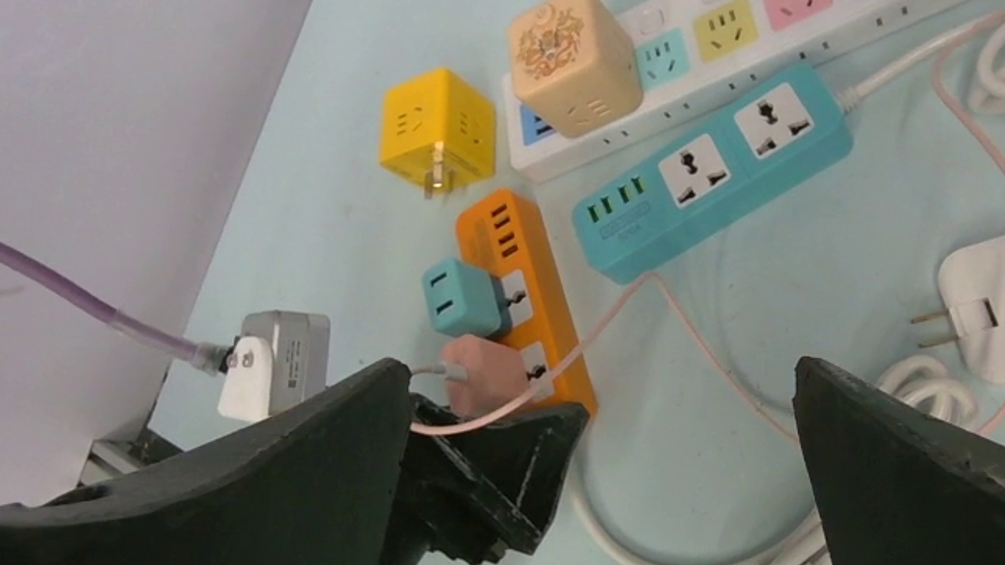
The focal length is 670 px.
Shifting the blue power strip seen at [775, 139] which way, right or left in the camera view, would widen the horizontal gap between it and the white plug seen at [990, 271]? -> left
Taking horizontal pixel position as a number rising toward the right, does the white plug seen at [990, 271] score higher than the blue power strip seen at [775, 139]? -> yes
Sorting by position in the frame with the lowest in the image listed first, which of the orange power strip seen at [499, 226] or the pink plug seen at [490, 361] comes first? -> the pink plug
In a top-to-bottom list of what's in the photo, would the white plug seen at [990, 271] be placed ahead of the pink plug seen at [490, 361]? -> yes
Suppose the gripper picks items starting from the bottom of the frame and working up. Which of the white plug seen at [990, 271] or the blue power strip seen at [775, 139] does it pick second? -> the blue power strip
